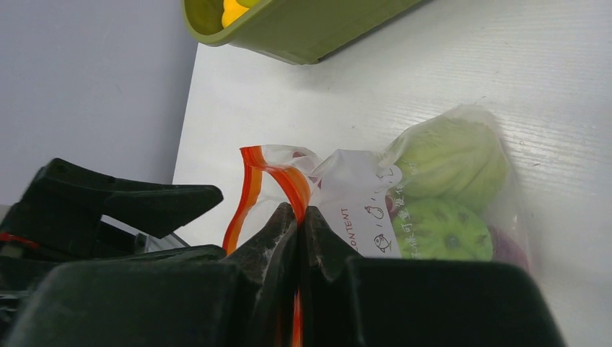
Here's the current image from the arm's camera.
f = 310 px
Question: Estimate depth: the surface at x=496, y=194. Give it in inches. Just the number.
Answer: 11.2

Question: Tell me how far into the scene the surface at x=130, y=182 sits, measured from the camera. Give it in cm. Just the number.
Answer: 24.0

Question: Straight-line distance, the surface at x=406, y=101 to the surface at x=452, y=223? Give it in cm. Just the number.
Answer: 16.8

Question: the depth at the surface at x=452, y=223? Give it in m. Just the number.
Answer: 0.249

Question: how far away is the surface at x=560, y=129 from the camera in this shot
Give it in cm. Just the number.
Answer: 27.4

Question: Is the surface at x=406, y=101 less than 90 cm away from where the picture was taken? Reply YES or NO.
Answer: YES

